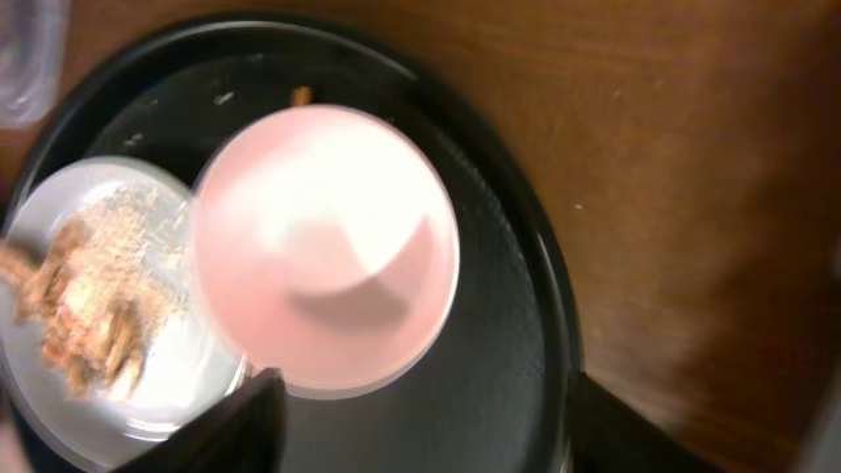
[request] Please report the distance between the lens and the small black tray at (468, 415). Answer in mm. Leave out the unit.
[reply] 218
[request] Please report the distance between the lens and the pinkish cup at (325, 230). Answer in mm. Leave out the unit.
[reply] 227
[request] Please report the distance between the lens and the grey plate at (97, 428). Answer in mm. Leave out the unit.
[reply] 281
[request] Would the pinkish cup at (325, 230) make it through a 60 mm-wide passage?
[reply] no
